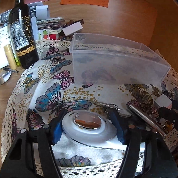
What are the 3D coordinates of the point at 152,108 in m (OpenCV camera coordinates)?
(0.138, 0.042, 0.142)

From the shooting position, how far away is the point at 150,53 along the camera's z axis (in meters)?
0.209

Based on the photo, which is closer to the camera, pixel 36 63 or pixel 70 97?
pixel 70 97

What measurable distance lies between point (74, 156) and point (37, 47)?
318 millimetres

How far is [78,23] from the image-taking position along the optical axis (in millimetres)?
238

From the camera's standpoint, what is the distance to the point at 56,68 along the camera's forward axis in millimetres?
198

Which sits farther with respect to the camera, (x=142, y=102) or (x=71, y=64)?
(x=71, y=64)

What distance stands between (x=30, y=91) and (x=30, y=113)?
5.8cm

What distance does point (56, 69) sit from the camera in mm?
197

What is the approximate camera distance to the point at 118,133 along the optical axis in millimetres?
77

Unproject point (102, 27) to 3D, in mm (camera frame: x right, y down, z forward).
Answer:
(64, -289, 313)

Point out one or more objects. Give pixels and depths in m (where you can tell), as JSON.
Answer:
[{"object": "chrome button", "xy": [88, 126], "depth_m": 0.084}, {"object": "yellow tube", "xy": [10, 56]}, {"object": "wine bottle", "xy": [22, 35]}]

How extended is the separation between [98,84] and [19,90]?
17.9cm

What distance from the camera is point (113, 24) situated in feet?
0.990

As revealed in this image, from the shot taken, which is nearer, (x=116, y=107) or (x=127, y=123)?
(x=127, y=123)

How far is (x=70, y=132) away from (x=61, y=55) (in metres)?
0.228

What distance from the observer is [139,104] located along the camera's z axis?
0.448ft

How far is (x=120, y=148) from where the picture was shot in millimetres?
83
